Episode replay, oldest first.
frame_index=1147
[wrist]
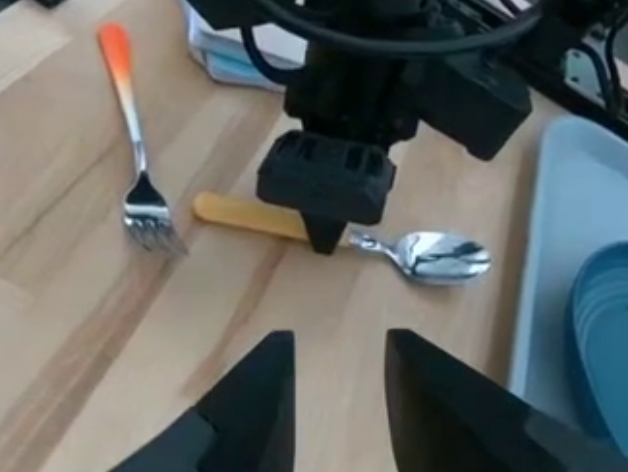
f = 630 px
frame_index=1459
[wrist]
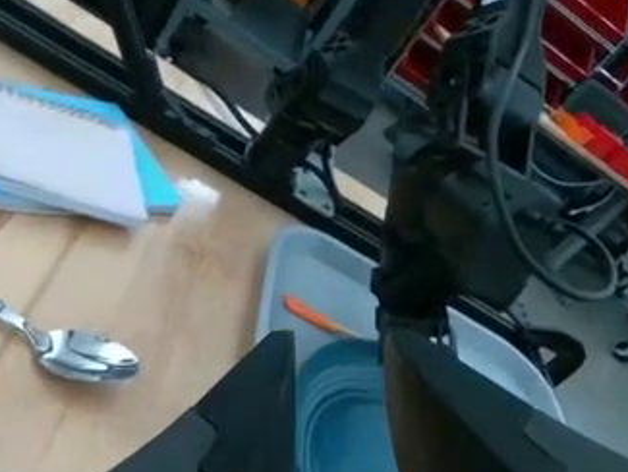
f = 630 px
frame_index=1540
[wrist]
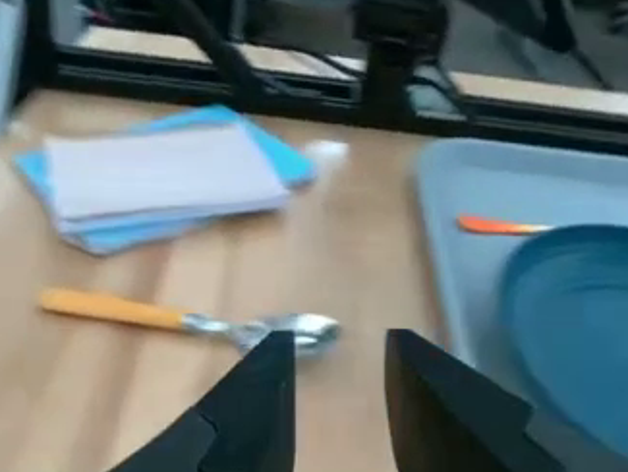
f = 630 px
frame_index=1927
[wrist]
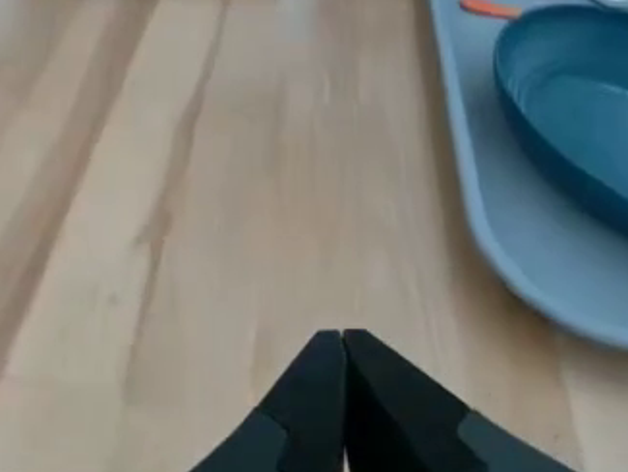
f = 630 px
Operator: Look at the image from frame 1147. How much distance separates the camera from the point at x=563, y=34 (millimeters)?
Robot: about 583 mm
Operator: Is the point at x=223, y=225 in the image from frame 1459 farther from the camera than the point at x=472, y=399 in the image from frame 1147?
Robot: yes
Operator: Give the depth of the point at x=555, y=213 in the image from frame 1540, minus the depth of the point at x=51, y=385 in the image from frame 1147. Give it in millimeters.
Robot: 292 mm
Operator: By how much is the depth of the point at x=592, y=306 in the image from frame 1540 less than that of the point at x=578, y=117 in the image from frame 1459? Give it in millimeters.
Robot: 2804 mm
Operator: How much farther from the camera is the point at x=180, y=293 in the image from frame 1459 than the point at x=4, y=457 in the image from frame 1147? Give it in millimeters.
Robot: 226 mm
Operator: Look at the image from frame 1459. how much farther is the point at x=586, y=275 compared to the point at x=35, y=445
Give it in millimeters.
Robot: about 3656 mm
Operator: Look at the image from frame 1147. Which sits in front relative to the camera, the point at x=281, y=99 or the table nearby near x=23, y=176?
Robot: the table nearby near x=23, y=176
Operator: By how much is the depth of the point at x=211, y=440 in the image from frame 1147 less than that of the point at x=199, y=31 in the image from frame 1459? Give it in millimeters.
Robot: 2918 mm
